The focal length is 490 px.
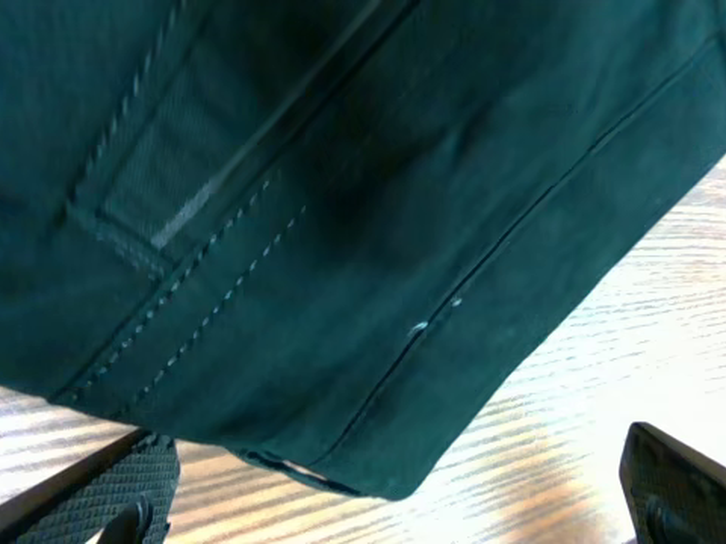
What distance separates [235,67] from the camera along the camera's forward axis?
0.086 metres

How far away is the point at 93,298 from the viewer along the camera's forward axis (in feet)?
0.307

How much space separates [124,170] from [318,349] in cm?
5.7

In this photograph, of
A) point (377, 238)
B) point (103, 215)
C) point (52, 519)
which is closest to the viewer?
point (52, 519)

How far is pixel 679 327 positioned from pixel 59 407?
0.223 m

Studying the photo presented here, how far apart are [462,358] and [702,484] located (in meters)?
0.081

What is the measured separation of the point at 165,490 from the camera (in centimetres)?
9.5

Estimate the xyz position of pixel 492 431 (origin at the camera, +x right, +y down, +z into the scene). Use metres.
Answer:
(0.047, 0.058, 0.175)

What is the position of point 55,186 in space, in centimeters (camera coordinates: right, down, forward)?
(-5.0, -1.4, 8.4)

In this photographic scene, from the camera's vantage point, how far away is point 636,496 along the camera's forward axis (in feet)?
0.280

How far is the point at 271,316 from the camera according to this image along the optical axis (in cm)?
10.9

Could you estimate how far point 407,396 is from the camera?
0.141 metres

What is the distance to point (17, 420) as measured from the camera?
3.92 inches

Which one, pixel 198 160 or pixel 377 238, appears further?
pixel 377 238

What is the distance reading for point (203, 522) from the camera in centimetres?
13.4

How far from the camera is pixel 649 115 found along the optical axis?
0.135 metres

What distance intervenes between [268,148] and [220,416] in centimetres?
6.3

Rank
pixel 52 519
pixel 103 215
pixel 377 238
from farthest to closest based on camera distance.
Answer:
1. pixel 377 238
2. pixel 103 215
3. pixel 52 519

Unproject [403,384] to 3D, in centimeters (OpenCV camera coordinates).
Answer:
(1.2, 3.2, 13.8)

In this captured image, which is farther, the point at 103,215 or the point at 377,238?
the point at 377,238

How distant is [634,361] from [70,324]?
0.657ft

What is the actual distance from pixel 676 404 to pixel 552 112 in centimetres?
20.2
